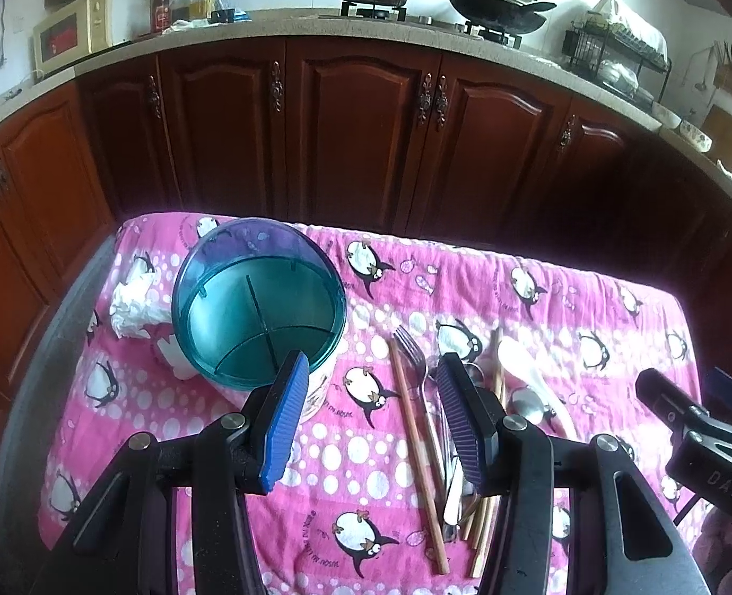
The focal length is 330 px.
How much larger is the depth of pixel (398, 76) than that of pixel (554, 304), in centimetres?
33.6
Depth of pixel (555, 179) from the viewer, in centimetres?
86.8
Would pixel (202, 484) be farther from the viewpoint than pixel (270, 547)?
No
